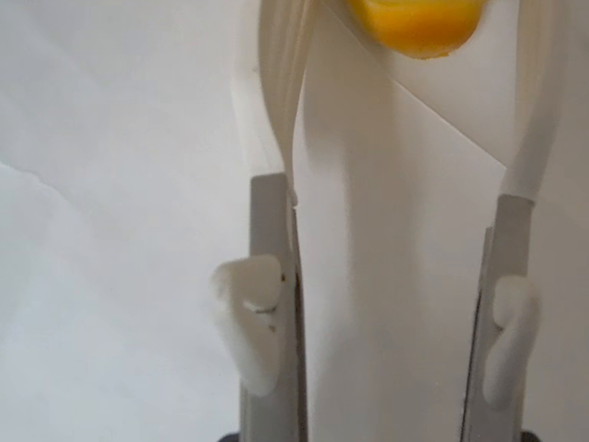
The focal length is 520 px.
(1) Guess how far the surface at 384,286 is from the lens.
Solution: About 19.6 cm
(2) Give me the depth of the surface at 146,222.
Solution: About 18.5 cm
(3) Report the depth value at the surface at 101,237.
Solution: About 18.4 cm
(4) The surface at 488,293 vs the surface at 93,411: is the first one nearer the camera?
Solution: Yes
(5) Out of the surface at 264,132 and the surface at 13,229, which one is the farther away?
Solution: The surface at 13,229
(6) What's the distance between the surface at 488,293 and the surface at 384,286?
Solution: About 11.3 cm
